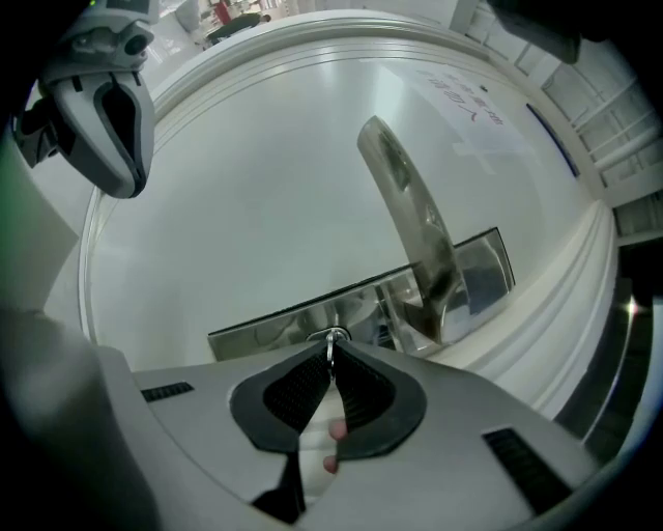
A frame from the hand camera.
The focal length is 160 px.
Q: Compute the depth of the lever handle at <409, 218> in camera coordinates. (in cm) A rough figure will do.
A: It's about 7 centimeters away.
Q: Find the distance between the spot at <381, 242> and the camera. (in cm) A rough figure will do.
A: It's about 13 centimeters away.
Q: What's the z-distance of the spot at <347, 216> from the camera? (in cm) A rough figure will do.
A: 14 centimeters or so.
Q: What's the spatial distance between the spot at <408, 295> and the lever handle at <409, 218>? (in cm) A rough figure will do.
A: 7 centimeters or so.
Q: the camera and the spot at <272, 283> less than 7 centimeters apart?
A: No.
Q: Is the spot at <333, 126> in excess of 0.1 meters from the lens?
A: Yes.
